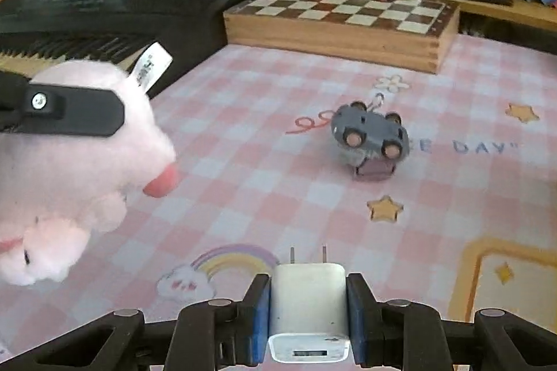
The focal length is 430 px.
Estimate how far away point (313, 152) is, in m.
0.37
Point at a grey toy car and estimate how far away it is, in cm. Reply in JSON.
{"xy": [373, 142], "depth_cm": 30.6}
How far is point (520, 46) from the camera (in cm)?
54.8
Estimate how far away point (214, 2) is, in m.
0.58
